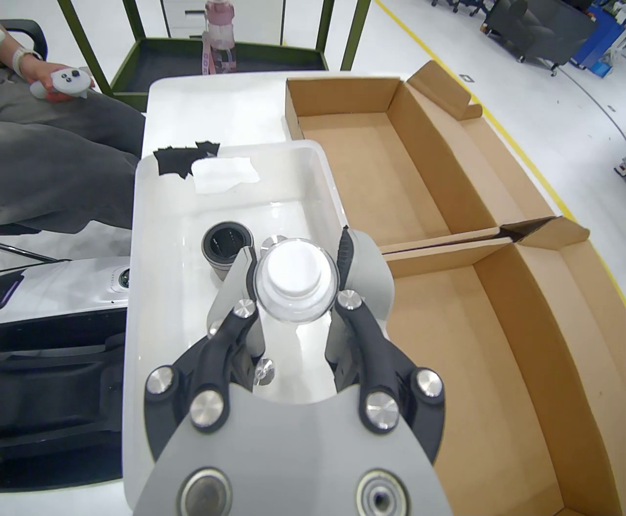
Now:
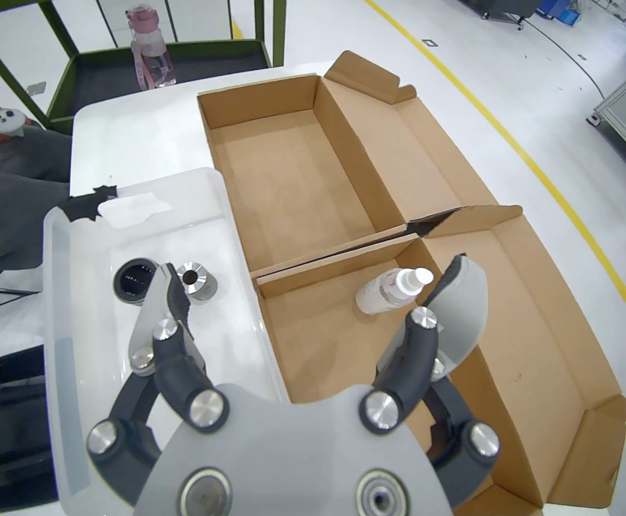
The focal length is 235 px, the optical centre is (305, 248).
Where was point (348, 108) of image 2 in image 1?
[431, 113]
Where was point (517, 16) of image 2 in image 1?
[551, 63]
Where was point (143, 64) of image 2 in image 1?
[210, 55]
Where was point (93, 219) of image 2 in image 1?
[183, 176]
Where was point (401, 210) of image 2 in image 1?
[492, 213]
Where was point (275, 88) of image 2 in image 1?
[359, 85]
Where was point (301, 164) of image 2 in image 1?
[376, 161]
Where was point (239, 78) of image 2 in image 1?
[315, 75]
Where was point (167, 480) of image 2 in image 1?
on the gripper
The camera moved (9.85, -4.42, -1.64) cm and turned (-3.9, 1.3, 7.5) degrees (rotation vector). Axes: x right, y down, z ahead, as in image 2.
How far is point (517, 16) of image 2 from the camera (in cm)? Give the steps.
Match in image 1: (551, 63)
Lens distortion: too large to triangulate
Depth ≈ 231.2 cm
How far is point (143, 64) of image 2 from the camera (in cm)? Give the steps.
Match in image 1: (210, 55)
Lens distortion: too large to triangulate
Depth ≈ 65.0 cm
